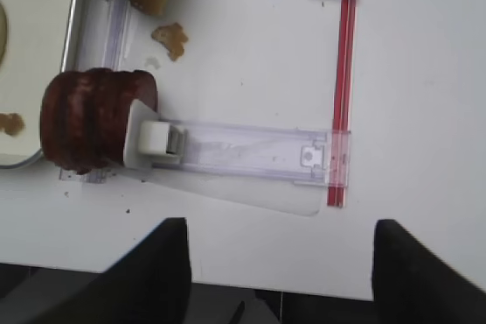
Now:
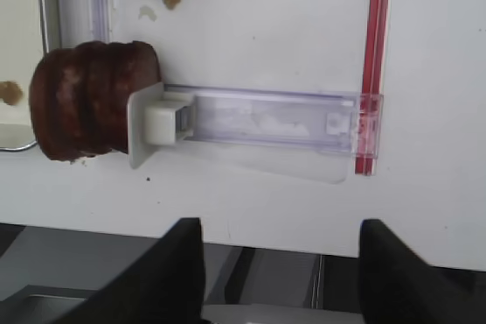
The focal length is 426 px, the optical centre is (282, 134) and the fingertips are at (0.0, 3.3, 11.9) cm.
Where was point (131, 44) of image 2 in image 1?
[139, 70]
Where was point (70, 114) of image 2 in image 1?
[77, 114]
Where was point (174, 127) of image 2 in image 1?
[167, 137]
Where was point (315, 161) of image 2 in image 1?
[290, 193]
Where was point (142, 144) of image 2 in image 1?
[135, 153]
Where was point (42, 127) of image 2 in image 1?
[48, 124]
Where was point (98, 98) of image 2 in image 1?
[104, 105]
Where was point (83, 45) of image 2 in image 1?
[95, 68]
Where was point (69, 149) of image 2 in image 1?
[66, 154]
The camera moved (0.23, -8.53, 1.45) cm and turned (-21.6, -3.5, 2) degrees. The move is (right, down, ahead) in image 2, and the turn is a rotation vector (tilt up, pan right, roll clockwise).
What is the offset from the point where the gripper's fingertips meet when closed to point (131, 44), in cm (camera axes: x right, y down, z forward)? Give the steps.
In image 1: (139, 70)
Lens distortion: small
With the camera's turn undone = (139, 70) rotated by (21.6, 3.5, -2) degrees = (145, -104)
Parallax in y = -104 - 44 = -148 px
Pixels from centre = -104 - 134 = -238 px
Depth = (focal length * move down - pixels from centre * move ahead) / parallax = (426 * (-8.53) - (-238) * 1.45) / (-148) = (-3633.78 - (-345.1)) / (-148) = -3288.68 / (-148) = 22.2 cm
Right of the camera = (x - centre x) * depth / focal length = (131 - 282) * 22.2 / 426 = -7.9 cm
Down from the camera = (y - centre y) * depth / focal length = (44 - 134) * 22.2 / 426 = -4.7 cm
Offset = (right, down, depth) - fingertips = (-7.9, -4.7, 22.2) - (0.0, 3.3, 11.9) = (-7.9, -8.0, 10.3) cm
Between the fingers? no
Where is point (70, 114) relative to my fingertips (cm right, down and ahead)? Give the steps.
In image 1: (77, 114)
Lens distortion: small
With the camera's turn undone = (77, 114) rotated by (21.6, 3.5, -2) degrees = (88, -47)
Parallax in y = -47 - 114 = -161 px
Pixels from centre = -47 - 134 = -181 px
Depth = (focal length * move down - pixels from centre * move ahead) / parallax = (426 * (-8.53) - (-181) * 1.45) / (-161) = (-3633.78 - (-262.45)) / (-161) = -3371.33 / (-161) = 20.9 cm
Right of the camera = (x - centre x) * depth / focal length = (70 - 282) * 20.9 / 426 = -10.4 cm
Down from the camera = (y - centre y) * depth / focal length = (114 - 134) * 20.9 / 426 = -1.0 cm
Offset = (right, down, depth) - fingertips = (-10.4, -1.0, 20.9) - (0.0, 3.3, 11.9) = (-10.4, -4.3, 9.0) cm
Between the fingers? no
